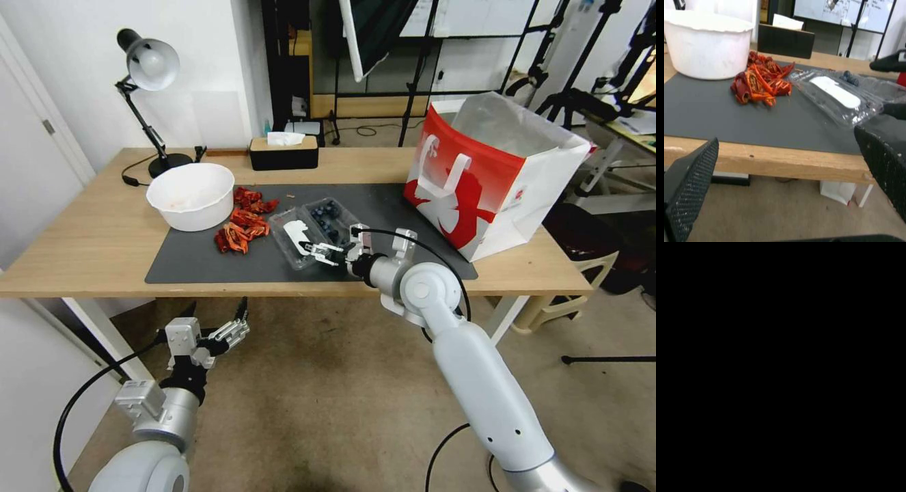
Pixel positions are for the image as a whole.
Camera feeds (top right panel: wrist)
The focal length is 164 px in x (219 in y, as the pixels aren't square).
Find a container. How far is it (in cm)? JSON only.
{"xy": [845, 97], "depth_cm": 32.3}
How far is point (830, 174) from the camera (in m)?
0.235
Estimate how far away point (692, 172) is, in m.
0.085
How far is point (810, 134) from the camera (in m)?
0.279
